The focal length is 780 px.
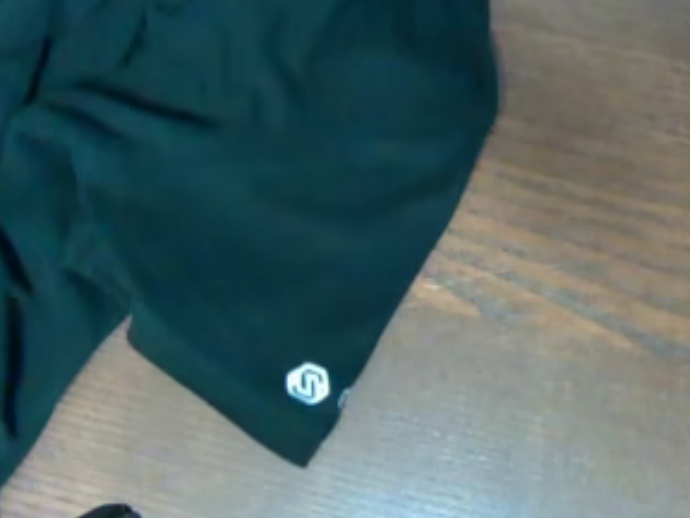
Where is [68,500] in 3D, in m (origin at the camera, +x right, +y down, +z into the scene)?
(-0.120, 0.107, 0.379)

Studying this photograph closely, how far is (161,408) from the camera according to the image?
375 mm

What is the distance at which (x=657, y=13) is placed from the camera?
1.163 ft

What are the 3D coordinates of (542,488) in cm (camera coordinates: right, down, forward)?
(8.6, 10.0, 33.0)

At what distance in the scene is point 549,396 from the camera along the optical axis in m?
0.336

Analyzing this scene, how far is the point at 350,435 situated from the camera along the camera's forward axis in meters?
0.354

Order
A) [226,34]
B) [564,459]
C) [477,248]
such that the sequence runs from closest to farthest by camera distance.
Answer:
[564,459] → [477,248] → [226,34]

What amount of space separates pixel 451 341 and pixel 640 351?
0.085 m

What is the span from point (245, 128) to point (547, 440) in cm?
19.8

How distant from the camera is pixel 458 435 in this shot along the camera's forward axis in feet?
1.124

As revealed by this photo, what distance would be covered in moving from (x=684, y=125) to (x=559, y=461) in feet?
0.543

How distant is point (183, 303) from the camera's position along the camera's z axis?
1.192 ft

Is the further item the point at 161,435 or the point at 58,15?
the point at 58,15

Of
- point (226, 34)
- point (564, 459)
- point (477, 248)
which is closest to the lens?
point (564, 459)

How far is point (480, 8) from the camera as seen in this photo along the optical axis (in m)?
0.369

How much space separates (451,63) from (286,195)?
9.8 cm

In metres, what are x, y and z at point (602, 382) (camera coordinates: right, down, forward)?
(0.114, 0.055, 0.332)

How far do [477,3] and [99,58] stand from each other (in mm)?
181

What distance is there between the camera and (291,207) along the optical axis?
369 millimetres

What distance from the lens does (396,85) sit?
366mm

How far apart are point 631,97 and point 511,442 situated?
0.558 feet

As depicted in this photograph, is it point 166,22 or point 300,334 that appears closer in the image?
point 300,334

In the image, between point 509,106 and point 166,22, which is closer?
point 509,106
